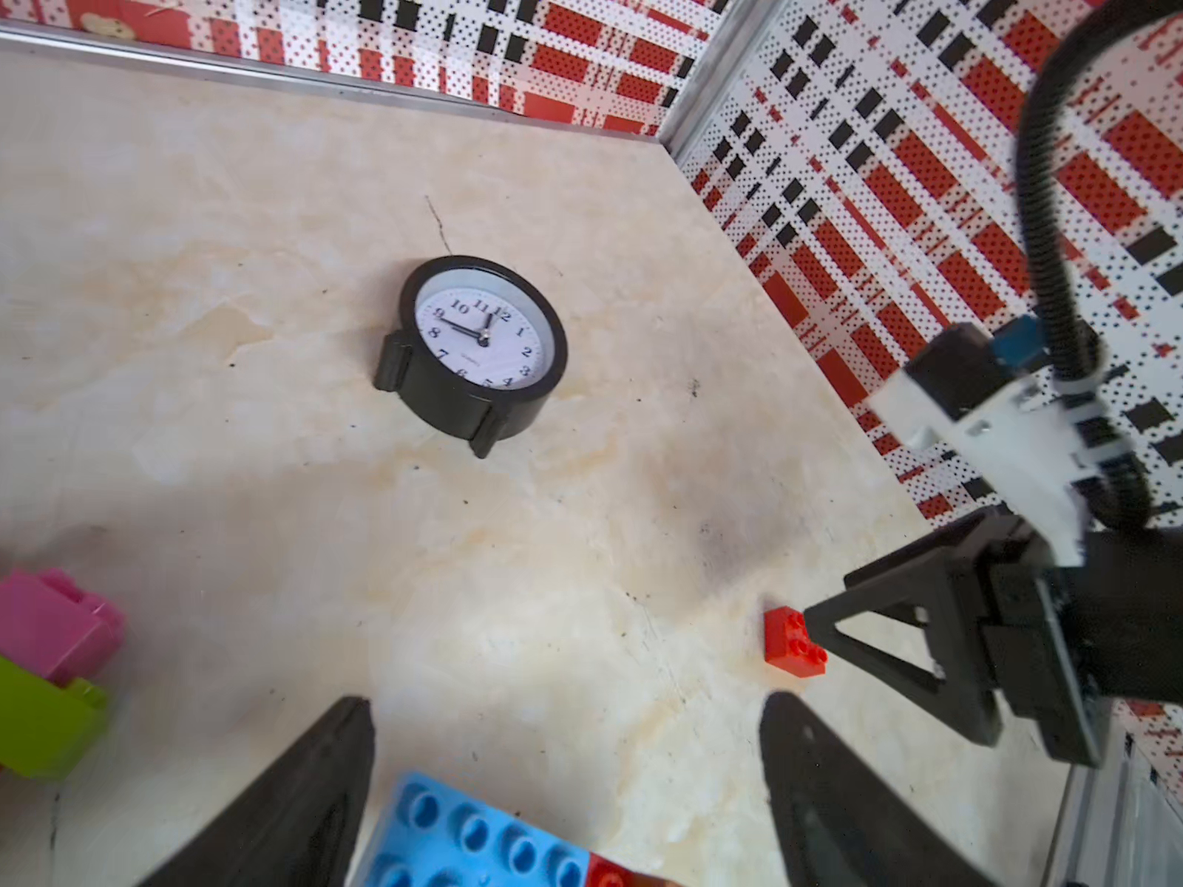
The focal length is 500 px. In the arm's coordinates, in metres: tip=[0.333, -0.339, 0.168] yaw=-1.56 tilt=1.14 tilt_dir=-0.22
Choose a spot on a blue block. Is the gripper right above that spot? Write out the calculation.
Blue block: at (446, 842)
Spot straight below the gripper: (403, 773)
Error right in the picture ≈ 0.001 m
Error up in the picture ≈ -0.019 m
Picture right, in the arm's axes = (cos(yaw), sin(yaw)) = (cos(-1.56), sin(-1.56)) = (0.011, -1.000)
Picture up, in the arm's axes = (-sin(yaw), cos(yaw)) = (1.000, 0.011)
Move = error right * picture right + error up * picture up = 0.001 * (0.011, -1.000) + (-0.019) * (1.000, 0.011) = (-0.019, -0.001) m
New position = tip + move = (0.333, -0.339) + (-0.019, -0.001) = (0.314, -0.340) m
Length of the move = sqrt((-0.019)^2 + (-0.001)^2) = 0.019 m
Lined up (within 0.02 m)? 0.019 < 0.02, so yes
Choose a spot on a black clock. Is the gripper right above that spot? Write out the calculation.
Black clock: at (475, 349)
Spot straight below the gripper: (403, 773)
Error right in the picture ≈ 0.000 m
Error up in the picture ≈ 0.202 m
Picture right, in the arm's axes = (cos(yaw), sin(yaw)) = (cos(-1.56), sin(-1.56)) = (0.011, -1.000)
Picture up, in the arm's axes = (-sin(yaw), cos(yaw)) = (1.000, 0.011)
Move = error right * picture right + error up * picture up = 0.000 * (0.011, -1.000) + 0.202 * (1.000, 0.011) = (0.202, 0.002) m
New position = tip + move = (0.333, -0.339) + (0.202, 0.002) = (0.535, -0.337) m
Length of the move = sqrt(0.202^2 + 0.002^2) = 0.202 m
Lined up (within 0.02 m)? 0.202 >= 0.02, so no
